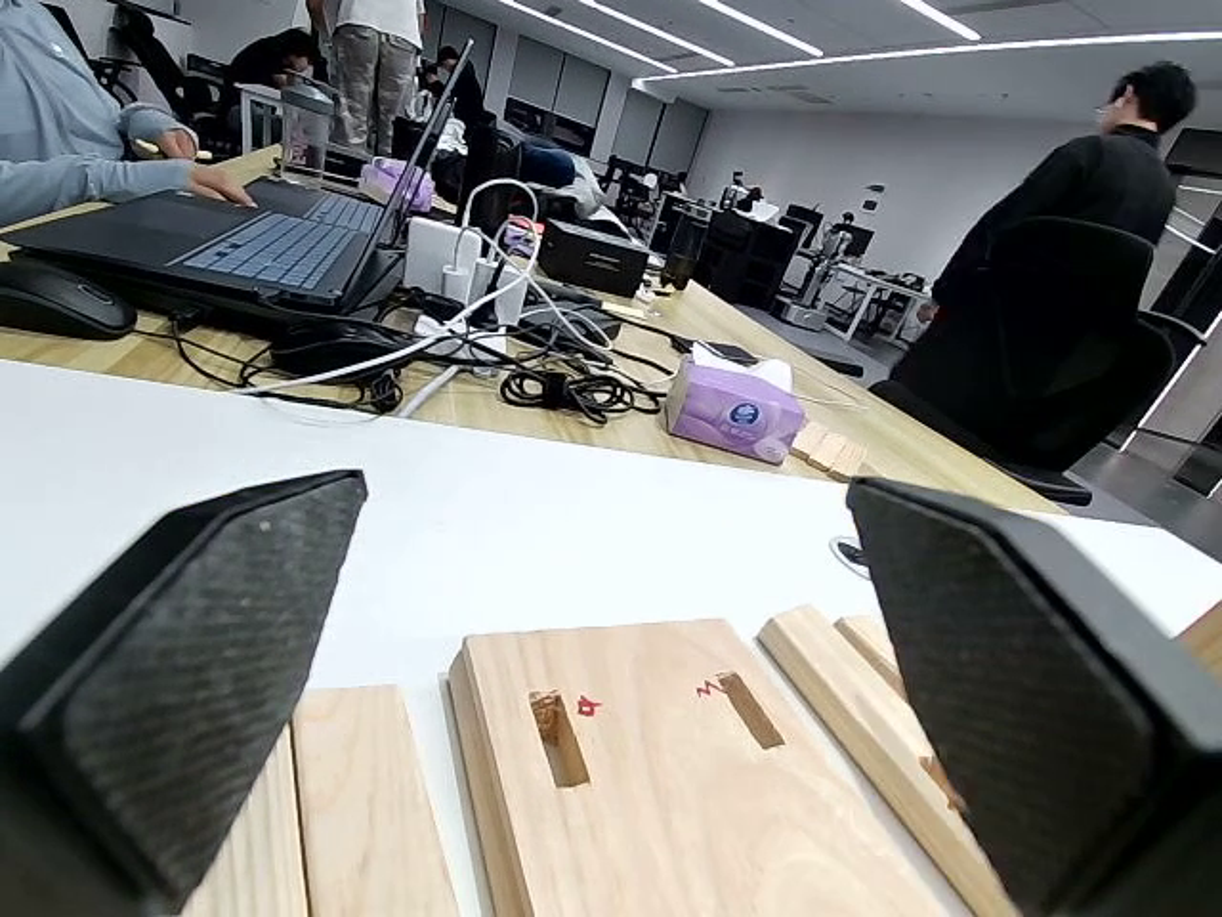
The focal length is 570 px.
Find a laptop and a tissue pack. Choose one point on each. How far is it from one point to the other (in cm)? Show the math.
Laptop: at (291, 266), depth: about 57.7 cm
Tissue pack: at (736, 411), depth: about 58.2 cm
Offset across the image: about 46.7 cm
Depth offset = 58.2 - 57.7 = 0.5 cm
Distance = sqrt(offset across the image^2 + depth offset^2) = sqrt(46.7^2 + 0.5^2) = 46.7 cm
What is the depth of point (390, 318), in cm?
64.3
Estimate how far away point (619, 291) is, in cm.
116.6
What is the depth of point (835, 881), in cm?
19.7
